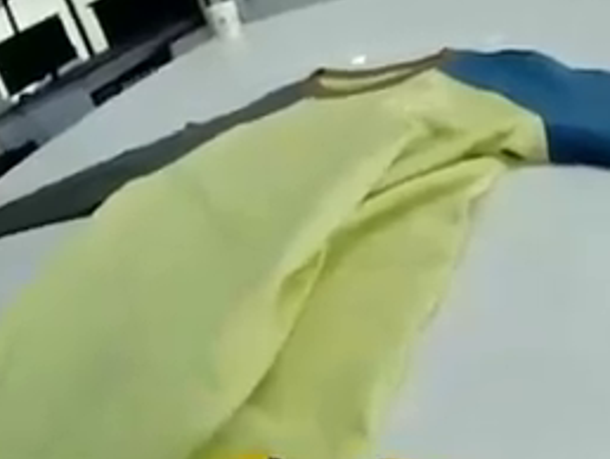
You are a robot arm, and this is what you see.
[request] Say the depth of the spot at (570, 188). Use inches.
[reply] 11.3
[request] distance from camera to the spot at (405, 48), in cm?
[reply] 61.4
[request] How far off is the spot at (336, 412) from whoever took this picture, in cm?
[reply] 18.9
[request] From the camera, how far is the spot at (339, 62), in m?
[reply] 0.606
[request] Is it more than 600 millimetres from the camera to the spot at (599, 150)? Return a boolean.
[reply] False
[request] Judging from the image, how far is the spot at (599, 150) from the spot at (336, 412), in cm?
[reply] 26.2
